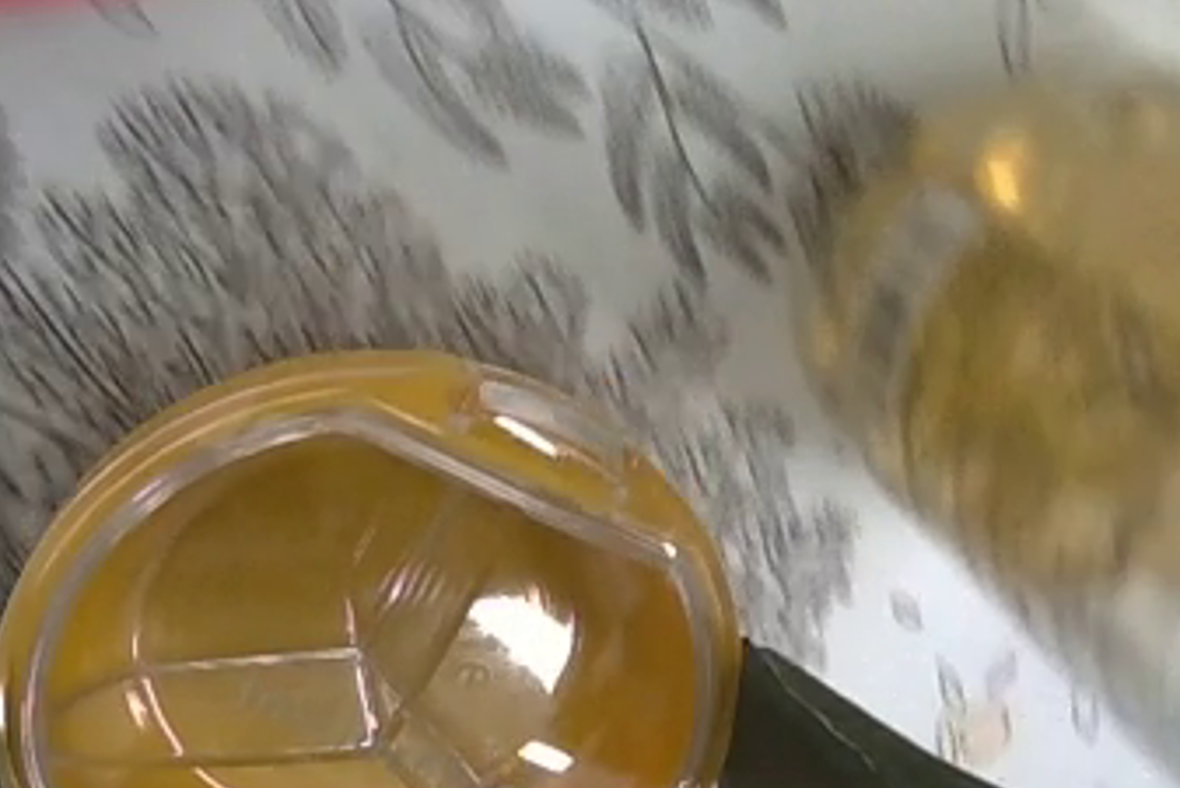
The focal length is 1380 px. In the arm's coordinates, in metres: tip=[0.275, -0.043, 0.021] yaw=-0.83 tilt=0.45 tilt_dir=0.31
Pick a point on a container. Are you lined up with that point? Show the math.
Container: at (369, 653)
Going straight down, the gripper lands at: (373, 675)
Gap right in the picture: about -0.002 m
Gap up in the picture: about 0.006 m
Picture right, in the arm's axes = (cos(yaw), sin(yaw)) = (cos(-0.83), sin(-0.83)) = (0.675, -0.738)
Picture up, in the arm's axes = (-sin(yaw), cos(yaw)) = (0.738, 0.675)
Move = gap right * picture right + gap up * picture up = -0.002 * (0.675, -0.738) + 0.006 * (0.738, 0.675) = (0.003, 0.006) m
Goal = tip + move = (0.275, -0.043) + (0.003, 0.006) = (0.278, -0.037) m
Distance to move = sqrt(0.003^2 + 0.006^2) = 0.007 m
Lined up (within 0.02 m)? 0.007 < 0.02, so yes
